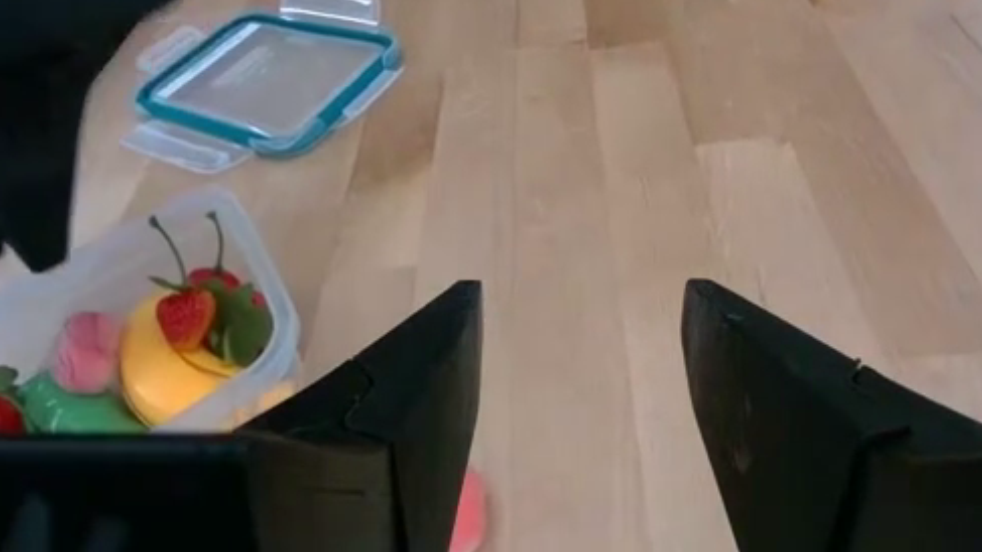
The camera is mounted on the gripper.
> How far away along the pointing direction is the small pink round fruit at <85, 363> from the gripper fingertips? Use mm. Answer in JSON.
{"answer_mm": 115}
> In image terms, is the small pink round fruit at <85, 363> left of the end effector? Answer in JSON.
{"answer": true}
